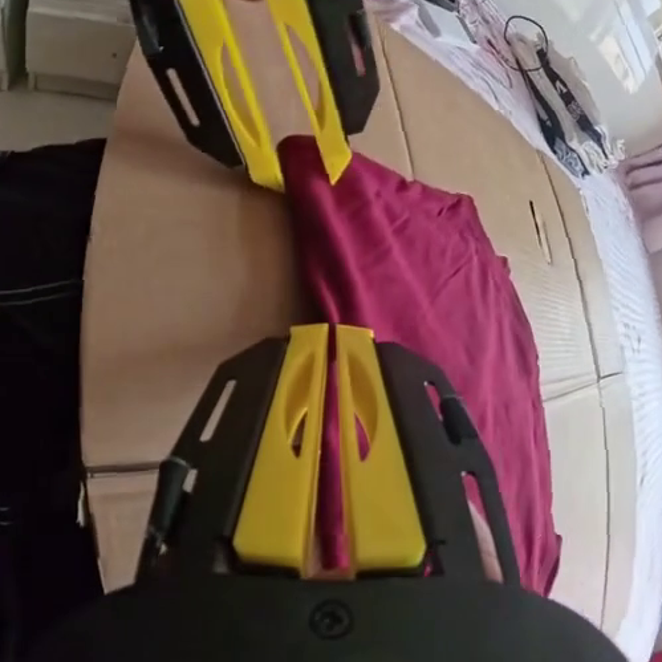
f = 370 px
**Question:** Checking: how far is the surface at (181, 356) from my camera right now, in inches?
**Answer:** 10in

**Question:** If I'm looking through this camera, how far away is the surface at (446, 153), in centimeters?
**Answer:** 56cm

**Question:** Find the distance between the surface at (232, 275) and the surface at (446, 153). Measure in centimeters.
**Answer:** 46cm

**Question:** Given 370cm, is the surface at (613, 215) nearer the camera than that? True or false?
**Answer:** true

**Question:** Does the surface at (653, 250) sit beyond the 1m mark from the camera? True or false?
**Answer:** true

